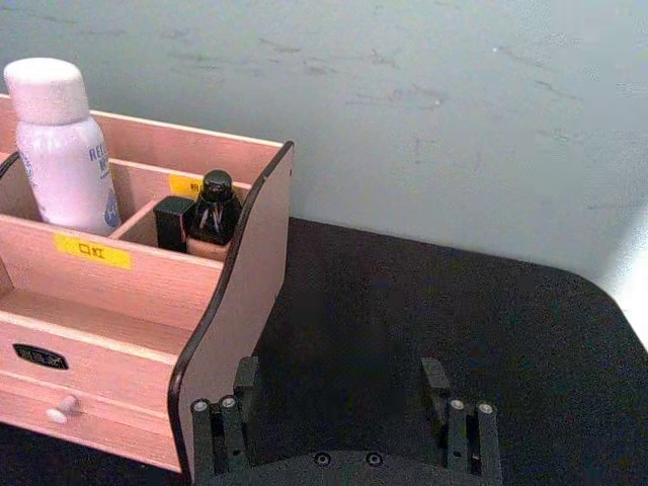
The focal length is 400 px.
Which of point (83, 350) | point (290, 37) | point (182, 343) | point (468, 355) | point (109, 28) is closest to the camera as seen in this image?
point (83, 350)

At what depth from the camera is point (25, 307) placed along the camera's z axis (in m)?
0.266

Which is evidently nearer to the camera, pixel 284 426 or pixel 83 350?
pixel 83 350

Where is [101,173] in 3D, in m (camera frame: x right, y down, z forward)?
(-0.135, -0.043, 0.243)

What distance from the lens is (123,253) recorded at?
0.233m

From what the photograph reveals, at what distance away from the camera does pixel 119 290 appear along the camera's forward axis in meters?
0.253

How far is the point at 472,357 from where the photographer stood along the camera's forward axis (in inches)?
13.03

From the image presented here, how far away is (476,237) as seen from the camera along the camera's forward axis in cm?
45.7

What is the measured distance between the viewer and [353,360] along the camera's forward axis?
314mm

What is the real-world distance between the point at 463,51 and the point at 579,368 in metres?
0.294

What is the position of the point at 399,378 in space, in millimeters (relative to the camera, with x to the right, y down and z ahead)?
(60, 104, 305)

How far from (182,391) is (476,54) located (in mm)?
355

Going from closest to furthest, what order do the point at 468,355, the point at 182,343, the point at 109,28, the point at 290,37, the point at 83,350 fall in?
the point at 83,350 → the point at 182,343 → the point at 468,355 → the point at 290,37 → the point at 109,28

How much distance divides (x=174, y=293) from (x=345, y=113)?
0.839ft

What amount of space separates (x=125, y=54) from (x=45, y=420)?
0.352 meters

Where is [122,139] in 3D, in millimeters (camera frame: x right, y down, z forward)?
(-163, -85, 323)

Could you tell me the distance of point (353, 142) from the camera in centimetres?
41.9

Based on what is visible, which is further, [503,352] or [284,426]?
[503,352]

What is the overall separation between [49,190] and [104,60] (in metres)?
0.259

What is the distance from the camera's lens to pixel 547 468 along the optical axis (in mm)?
263

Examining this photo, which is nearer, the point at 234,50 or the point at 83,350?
the point at 83,350

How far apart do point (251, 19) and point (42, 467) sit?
0.381 m

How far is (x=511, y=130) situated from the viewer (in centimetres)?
38.3
